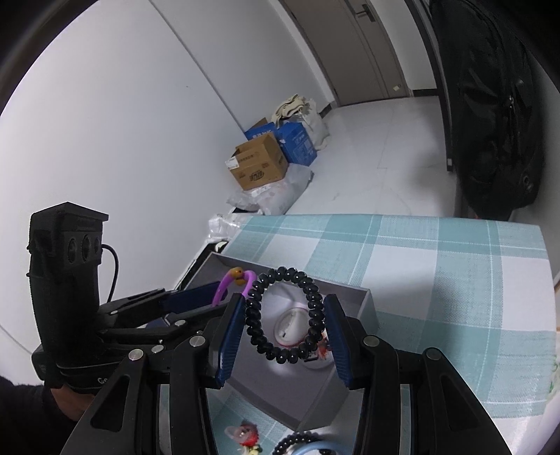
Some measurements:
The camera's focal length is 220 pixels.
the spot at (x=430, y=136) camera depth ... 39 inches.
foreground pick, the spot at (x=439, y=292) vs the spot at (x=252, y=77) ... The spot at (x=439, y=292).
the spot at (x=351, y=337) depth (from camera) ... 3 inches.
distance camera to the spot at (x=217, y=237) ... 44 inches.
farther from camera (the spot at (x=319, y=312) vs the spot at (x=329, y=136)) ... The spot at (x=329, y=136).
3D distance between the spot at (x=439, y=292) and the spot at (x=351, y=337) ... 5 inches.
